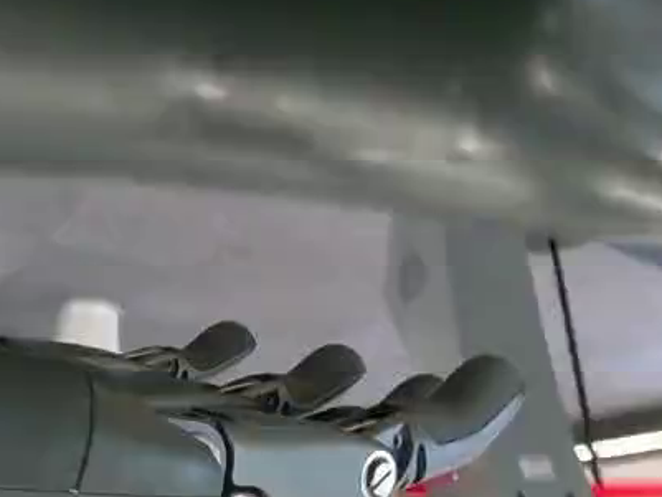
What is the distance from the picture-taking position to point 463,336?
1.205m

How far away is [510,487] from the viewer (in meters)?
1.104

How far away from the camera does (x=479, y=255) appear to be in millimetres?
1308

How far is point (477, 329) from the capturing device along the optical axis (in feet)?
4.017

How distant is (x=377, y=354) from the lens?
3845mm
